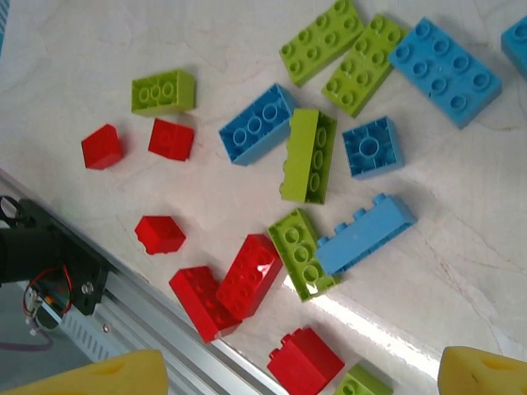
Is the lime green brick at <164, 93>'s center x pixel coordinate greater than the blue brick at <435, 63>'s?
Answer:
no
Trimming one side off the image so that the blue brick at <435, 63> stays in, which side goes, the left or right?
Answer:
left
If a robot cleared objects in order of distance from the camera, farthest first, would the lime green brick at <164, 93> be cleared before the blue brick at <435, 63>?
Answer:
yes
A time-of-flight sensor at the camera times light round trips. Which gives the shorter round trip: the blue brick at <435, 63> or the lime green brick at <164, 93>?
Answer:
the blue brick
